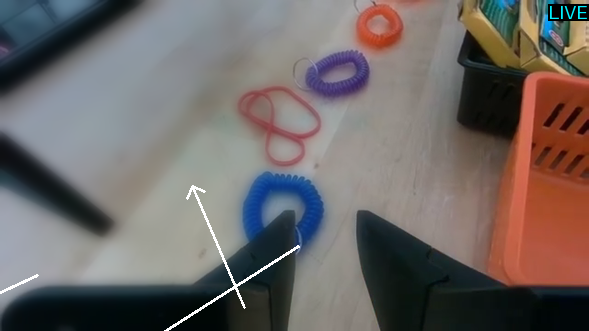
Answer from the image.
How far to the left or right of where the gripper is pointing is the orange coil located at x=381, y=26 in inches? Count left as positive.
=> -2.7
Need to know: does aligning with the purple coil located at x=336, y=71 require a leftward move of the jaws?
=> No
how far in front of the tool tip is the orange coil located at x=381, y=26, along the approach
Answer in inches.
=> 8.3
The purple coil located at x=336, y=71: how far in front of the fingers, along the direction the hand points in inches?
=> 6.4
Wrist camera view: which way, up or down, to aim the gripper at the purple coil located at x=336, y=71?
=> up
